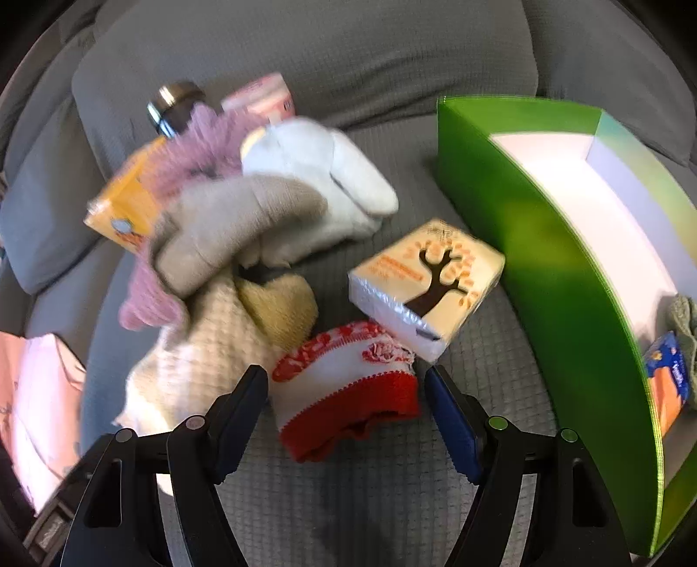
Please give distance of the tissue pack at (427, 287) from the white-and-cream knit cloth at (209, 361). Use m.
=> Approximately 0.104 m
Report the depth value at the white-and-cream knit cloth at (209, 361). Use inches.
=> Approximately 4.4 in
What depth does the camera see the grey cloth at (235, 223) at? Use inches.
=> Approximately 3.6 in
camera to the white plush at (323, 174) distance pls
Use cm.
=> Approximately 13.6 cm
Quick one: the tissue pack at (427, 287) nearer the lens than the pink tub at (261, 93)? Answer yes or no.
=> Yes
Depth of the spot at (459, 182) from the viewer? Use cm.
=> Approximately 15.3 cm
